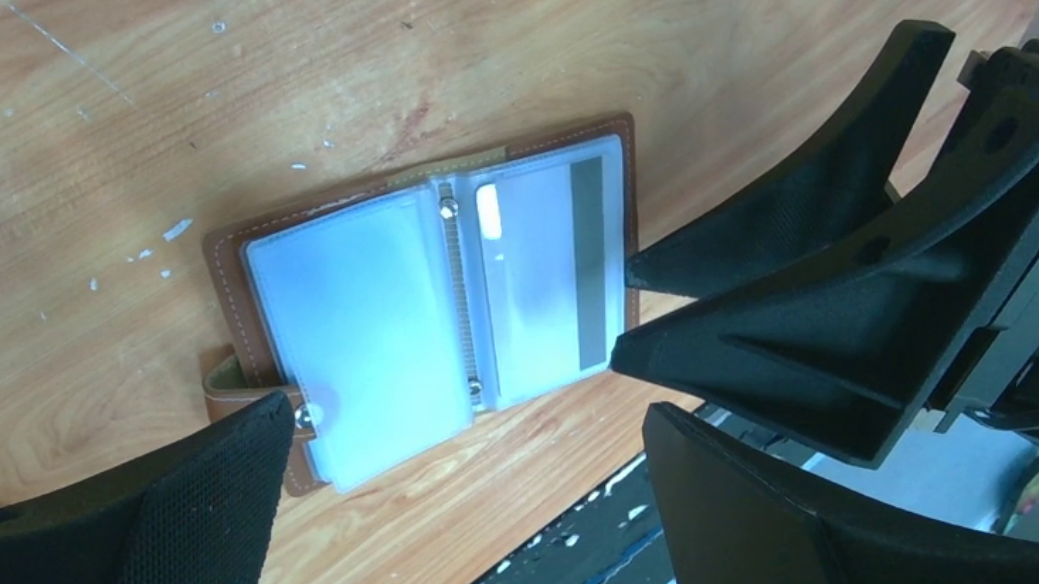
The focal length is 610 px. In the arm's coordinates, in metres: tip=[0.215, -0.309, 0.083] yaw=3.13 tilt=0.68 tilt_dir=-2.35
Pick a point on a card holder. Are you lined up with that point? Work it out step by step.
Card holder: pixel (424, 298)
Where the gripper would land if lowered vertically: (377, 323)
Gap right in the image ~ 0.017 m
Gap up in the image ~ 0.006 m
Image right, in the arm's axes = (cos(yaw), sin(yaw)) = (cos(3.13), sin(3.13)) = (-1.000, 0.012)
Image up, in the arm's axes = (-sin(yaw), cos(yaw)) = (-0.012, -1.000)
Move = gap right * image right + gap up * image up = 0.017 * (-1.000, 0.012) + 0.006 * (-0.012, -1.000) = (-0.017, -0.006) m
Target = tip + move = (0.215, -0.309) + (-0.017, -0.006) = (0.198, -0.315) m
Distance to move = sqrt((-0.017)**2 + (-0.006)**2) = 0.018 m
Lined up (within 0.02 m)? 0.018 < 0.02, so yes
